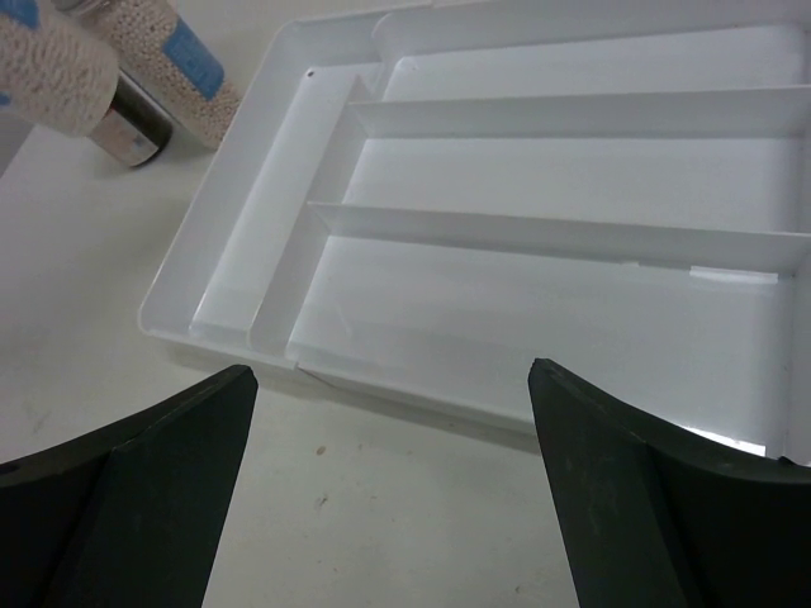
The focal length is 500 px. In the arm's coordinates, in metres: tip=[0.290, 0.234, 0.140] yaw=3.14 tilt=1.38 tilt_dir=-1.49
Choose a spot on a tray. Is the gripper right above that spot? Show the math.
Tray: at (451, 195)
Going straight down, the gripper lands at: (488, 451)
Error right in the image ≈ -0.007 m
Error up in the image ≈ 0.158 m
Image right, in the arm's axes = (cos(yaw), sin(yaw)) = (cos(3.14), sin(3.14)) = (-1.000, 0.002)
Image up, in the arm's axes = (-sin(yaw), cos(yaw)) = (-0.002, -1.000)
Move = error right × image right + error up × image up = -0.007 × (-1.000, 0.002) + 0.158 × (-0.002, -1.000) = (0.007, -0.158) m
New position = tip + move = (0.290, 0.234) + (0.007, -0.158) = (0.297, 0.076) m
Length of the move = √(0.007² + (-0.158)²) = 0.158 m
Lined up (within 0.02 m)? 0.158 ≥ 0.02, so no
